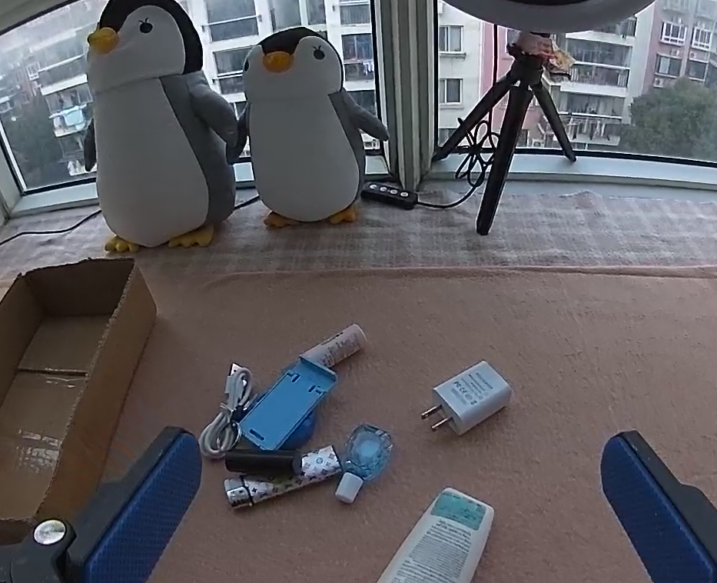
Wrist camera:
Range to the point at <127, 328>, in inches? 14.7 inches
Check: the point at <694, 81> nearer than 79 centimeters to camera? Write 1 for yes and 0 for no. 1
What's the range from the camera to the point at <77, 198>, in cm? 64.1 centimeters
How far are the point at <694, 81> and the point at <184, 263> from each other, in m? 0.693 meters
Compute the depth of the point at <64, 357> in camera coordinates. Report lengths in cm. 40.5 centimeters
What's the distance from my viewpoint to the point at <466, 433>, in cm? 32.1 centimeters
